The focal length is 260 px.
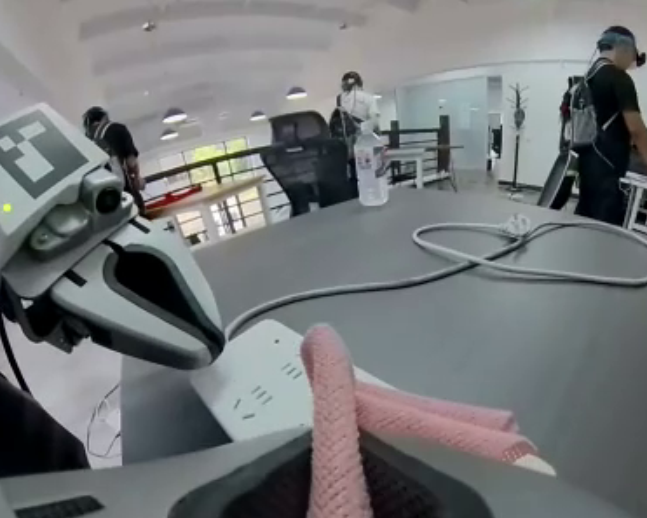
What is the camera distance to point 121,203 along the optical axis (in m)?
0.153

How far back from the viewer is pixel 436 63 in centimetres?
461.8

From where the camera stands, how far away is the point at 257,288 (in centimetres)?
34.5

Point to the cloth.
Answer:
(408, 414)

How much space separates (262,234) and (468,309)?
0.455 m

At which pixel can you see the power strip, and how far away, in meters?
(260, 388), 0.152 meters

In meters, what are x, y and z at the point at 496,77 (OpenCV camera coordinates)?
(3.158, -3.541, 3.969)

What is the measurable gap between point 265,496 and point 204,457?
0.83 inches

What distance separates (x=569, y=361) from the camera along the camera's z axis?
0.484 feet

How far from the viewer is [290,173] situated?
1.515m

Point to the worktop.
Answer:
[614,375]

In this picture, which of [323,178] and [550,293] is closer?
[550,293]

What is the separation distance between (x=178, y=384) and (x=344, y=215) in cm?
49.7

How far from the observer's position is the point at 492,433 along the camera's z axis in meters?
0.088

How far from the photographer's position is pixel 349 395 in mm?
92

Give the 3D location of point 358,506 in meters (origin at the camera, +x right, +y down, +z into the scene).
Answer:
(0.009, 0.072, 0.056)

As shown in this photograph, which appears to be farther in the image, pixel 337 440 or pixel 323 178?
pixel 323 178

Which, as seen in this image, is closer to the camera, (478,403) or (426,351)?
(478,403)

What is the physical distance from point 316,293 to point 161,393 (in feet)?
0.620

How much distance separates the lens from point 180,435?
15.2cm
